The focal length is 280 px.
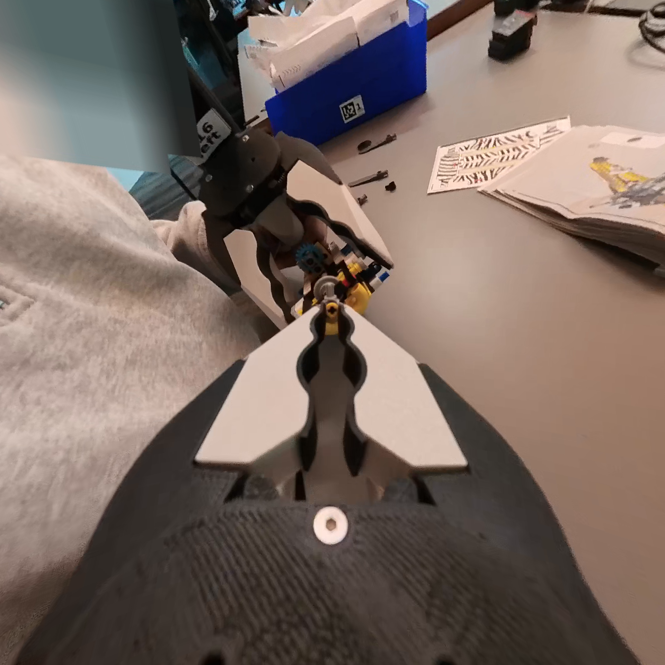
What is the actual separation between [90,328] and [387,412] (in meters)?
0.184

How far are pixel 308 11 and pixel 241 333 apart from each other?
0.669 m

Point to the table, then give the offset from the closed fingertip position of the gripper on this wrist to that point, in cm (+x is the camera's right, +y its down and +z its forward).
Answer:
(504,287), offset (15.3, -2.5, 9.6)

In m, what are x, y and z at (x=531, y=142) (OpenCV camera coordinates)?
(0.235, -0.224, 0.329)

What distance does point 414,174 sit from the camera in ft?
1.267

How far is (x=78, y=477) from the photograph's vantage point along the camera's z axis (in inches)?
4.72

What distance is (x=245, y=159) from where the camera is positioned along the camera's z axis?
207 millimetres

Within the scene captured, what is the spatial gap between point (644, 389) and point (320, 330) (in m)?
0.212

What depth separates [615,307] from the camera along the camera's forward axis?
8.14 inches

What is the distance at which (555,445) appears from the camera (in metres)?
0.179

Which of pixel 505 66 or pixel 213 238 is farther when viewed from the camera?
pixel 505 66

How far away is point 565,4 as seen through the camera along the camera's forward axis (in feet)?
1.535

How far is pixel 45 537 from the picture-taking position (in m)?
0.106

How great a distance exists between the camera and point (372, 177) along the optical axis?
1.350 feet

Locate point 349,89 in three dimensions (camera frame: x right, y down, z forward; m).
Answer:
(0.029, -0.416, 0.478)

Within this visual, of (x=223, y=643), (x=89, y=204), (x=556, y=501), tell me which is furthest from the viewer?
(x=89, y=204)

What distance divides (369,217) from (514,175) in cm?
16.7

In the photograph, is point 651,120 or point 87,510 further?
point 651,120
